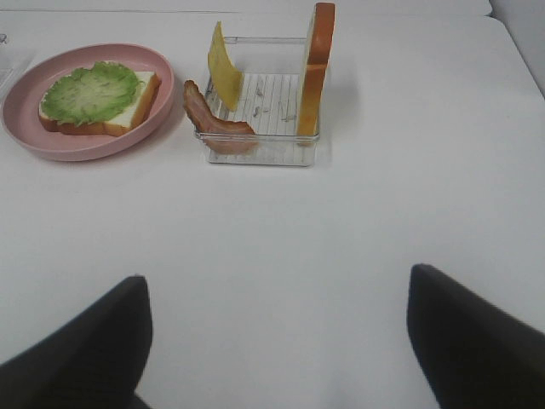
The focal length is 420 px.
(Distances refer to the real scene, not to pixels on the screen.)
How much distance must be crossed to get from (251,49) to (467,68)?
0.957 feet

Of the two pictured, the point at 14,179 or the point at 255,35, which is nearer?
the point at 14,179

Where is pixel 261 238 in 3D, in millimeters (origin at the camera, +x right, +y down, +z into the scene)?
(-12, 48, 415)

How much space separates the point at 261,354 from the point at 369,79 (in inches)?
15.13

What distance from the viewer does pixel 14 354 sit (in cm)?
35.2

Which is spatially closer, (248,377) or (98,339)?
(98,339)

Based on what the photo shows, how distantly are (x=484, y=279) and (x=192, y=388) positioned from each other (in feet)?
0.865

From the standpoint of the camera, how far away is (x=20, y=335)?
361 millimetres

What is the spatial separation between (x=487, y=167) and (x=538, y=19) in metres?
0.245

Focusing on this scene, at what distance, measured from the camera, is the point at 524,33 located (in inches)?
23.36

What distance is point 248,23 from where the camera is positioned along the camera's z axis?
67.1 cm

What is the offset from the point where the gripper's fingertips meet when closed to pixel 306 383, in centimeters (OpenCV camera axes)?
(2.6, 11.8, 20.9)

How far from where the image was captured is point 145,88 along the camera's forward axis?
1.751 feet

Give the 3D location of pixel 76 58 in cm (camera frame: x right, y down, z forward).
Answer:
(-26.8, -17.8, 58.5)

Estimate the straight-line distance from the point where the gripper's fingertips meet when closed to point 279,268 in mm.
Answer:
276

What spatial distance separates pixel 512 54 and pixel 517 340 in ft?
2.055

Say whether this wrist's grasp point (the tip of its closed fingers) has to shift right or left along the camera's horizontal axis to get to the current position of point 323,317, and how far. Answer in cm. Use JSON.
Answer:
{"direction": "right", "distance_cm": 4.3}

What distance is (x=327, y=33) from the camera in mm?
413

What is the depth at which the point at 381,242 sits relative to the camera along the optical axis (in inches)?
16.06

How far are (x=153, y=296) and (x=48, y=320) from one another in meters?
0.089

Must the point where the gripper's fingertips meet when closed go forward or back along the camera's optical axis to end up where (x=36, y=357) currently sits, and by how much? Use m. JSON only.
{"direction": "back", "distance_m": 0.042}

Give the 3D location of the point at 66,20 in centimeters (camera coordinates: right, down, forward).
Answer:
(-33.1, -27.0, 69.2)

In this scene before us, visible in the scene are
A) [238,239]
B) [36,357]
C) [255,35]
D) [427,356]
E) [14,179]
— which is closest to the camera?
[36,357]

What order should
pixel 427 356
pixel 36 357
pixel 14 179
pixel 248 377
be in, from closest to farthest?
1. pixel 36 357
2. pixel 427 356
3. pixel 248 377
4. pixel 14 179

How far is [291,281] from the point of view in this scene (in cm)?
38.4

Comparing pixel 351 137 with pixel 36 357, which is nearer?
pixel 36 357

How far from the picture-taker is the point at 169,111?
0.543 m
